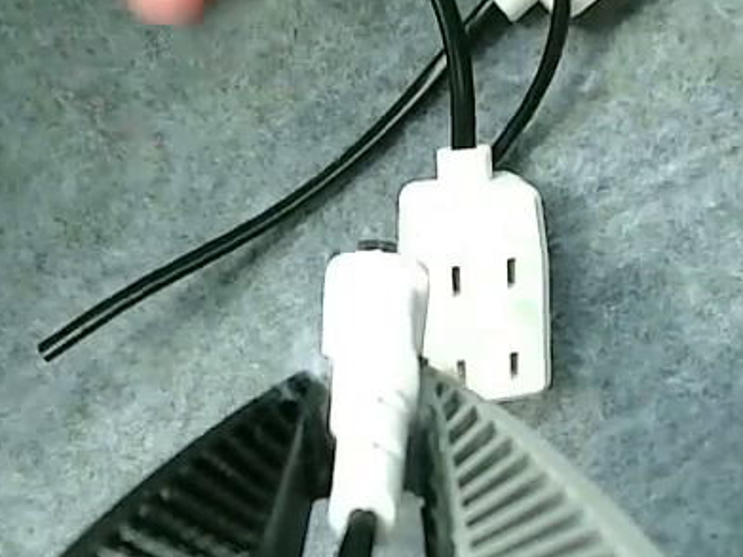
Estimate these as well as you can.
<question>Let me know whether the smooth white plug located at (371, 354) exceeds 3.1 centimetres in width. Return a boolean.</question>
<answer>False</answer>
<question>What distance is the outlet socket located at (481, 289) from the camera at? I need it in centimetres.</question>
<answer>18.6 centimetres.</answer>
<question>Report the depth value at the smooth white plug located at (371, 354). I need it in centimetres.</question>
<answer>12.6 centimetres.</answer>
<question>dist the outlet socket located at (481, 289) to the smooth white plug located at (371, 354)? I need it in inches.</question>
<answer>2.5 inches.</answer>
